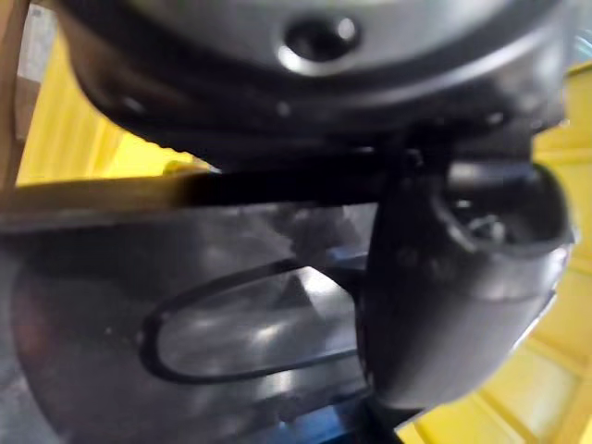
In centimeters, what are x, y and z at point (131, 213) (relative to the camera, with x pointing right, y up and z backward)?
(-3.9, 0.5, -6.2)

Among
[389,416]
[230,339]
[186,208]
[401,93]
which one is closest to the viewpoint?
[401,93]

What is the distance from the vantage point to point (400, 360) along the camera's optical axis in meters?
0.061

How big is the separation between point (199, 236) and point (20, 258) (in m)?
0.036

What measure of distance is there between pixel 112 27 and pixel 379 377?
86 mm

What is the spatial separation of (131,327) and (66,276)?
0.021m

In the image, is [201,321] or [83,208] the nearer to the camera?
[83,208]

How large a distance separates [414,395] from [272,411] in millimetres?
63

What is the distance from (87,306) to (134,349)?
0.060 ft

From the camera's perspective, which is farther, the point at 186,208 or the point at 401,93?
the point at 186,208

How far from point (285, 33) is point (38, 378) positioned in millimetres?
99

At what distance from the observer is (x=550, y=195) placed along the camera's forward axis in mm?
54

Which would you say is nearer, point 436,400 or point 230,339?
point 436,400

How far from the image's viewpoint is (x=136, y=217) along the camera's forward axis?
0.204 ft

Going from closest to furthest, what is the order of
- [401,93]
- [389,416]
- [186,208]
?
[401,93] → [186,208] → [389,416]

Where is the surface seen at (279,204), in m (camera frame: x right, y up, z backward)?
(-0.007, 0.008, -0.071)

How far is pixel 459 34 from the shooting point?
0.039 meters

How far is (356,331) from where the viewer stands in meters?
0.077

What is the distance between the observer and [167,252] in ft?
0.224

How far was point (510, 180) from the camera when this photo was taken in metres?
0.055

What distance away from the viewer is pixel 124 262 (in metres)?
0.066

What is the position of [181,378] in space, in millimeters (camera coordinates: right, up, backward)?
(-40, -45, -88)

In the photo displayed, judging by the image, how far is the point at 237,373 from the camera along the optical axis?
94 mm
